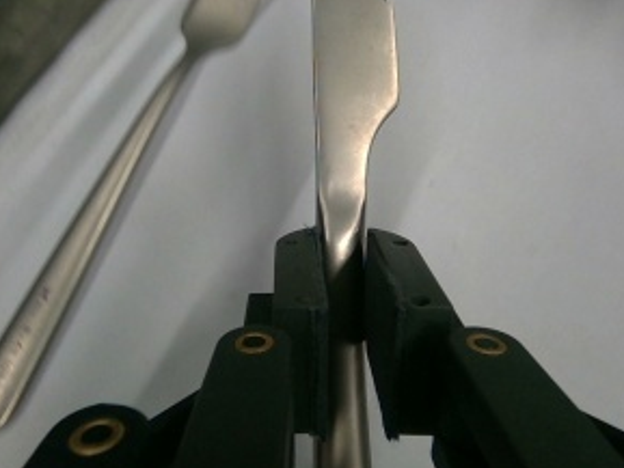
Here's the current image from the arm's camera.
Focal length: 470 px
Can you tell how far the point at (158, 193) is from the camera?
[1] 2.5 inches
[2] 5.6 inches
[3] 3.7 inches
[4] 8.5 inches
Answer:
2
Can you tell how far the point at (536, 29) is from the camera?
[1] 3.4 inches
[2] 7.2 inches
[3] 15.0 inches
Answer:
2
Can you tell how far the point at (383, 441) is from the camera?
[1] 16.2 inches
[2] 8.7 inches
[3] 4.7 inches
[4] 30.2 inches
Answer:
3
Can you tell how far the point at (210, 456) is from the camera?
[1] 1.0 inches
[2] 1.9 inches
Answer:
2
